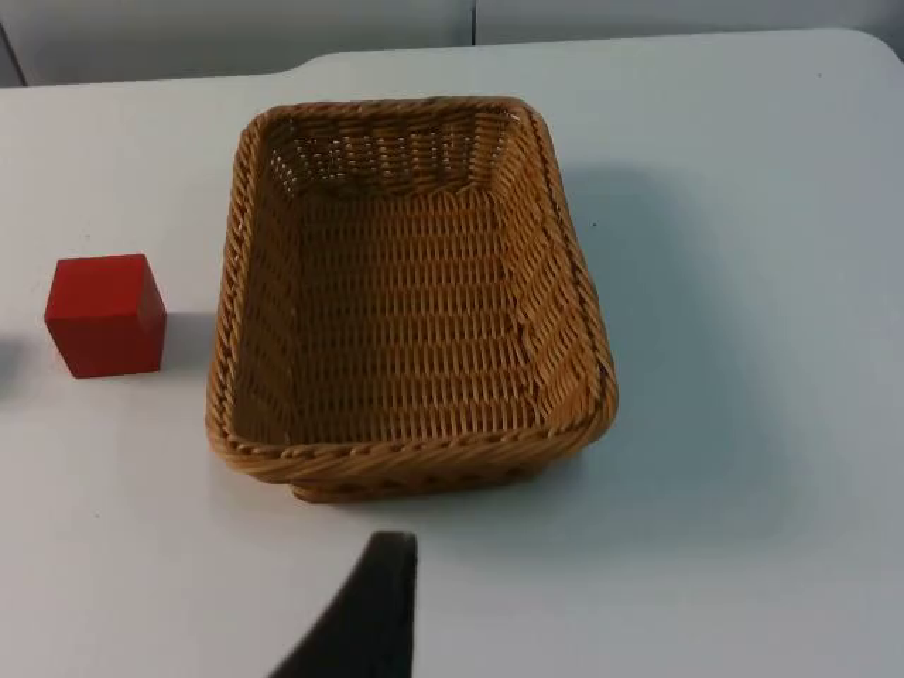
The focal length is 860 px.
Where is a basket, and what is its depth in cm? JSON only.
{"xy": [403, 290], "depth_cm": 55.6}
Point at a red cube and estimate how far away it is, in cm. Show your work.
Location: (106, 315)
Endpoints: (101, 257), (110, 376)
Size in the image = sqrt((110 - 101)**2 + (376 - 257)**2) = 119 px
True size ~ 6.9 cm
Distance from the camera = focal length * true size / size in the image = 860 * 6.9 / 119 = 49.9 cm
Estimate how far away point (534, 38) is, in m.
0.80
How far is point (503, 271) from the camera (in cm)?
56.4
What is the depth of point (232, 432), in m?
0.40
